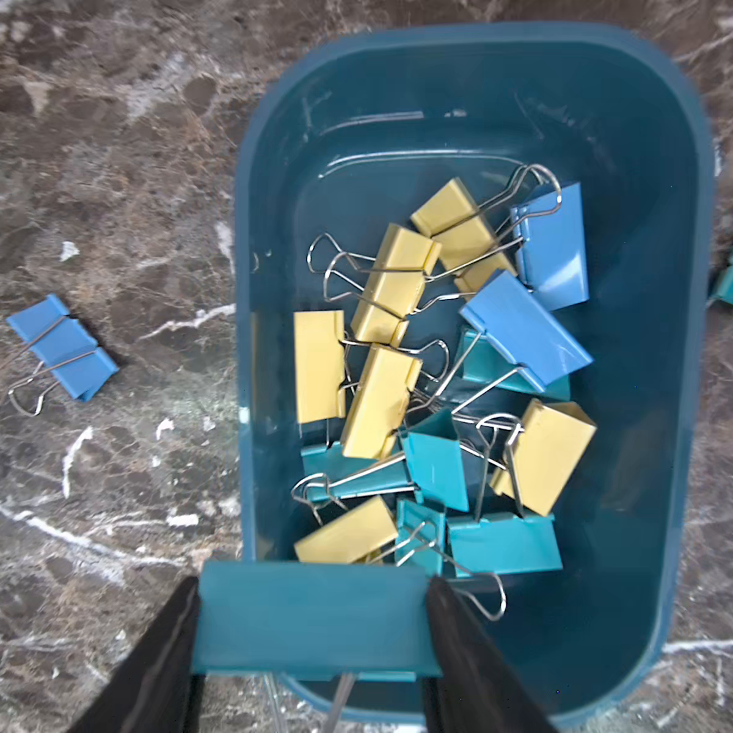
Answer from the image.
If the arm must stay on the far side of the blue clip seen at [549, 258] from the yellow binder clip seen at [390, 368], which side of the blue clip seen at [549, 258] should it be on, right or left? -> right
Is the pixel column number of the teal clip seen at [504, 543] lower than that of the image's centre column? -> no
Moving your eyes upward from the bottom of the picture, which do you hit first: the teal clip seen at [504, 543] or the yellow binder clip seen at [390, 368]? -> the teal clip
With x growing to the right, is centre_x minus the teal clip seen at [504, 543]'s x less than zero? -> yes
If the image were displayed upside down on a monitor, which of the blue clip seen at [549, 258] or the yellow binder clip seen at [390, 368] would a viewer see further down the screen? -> the blue clip
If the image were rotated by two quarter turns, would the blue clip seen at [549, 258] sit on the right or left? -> left
